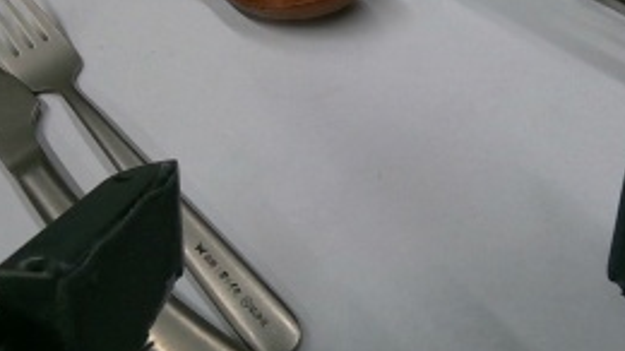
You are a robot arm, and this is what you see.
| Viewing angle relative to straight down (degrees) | 36 deg |
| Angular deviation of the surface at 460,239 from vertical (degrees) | 90 deg |
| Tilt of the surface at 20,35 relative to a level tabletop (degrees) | 2 deg |
